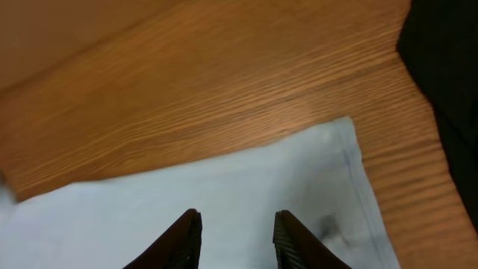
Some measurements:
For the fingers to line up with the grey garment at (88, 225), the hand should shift 19.0 centimeters to the left.
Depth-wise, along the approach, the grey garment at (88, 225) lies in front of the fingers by 15.6 centimeters.
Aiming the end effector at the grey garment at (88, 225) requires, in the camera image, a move down.
